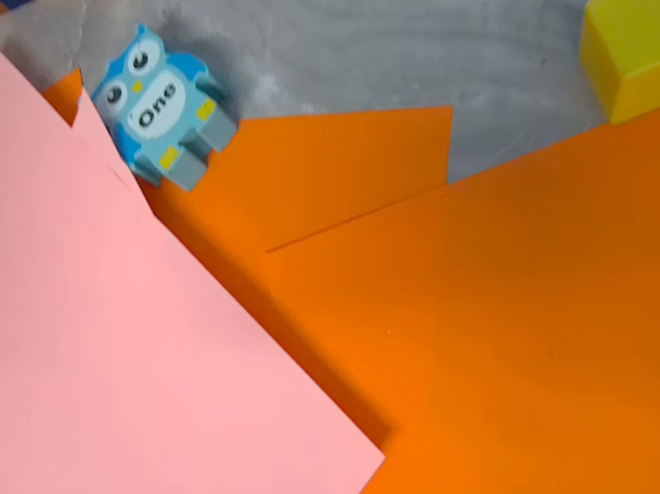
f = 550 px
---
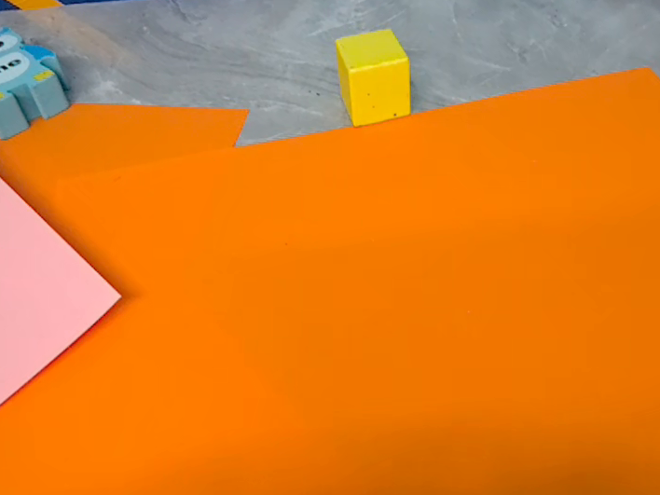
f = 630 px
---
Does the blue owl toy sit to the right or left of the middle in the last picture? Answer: left
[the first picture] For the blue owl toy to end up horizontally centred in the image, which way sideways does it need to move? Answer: right
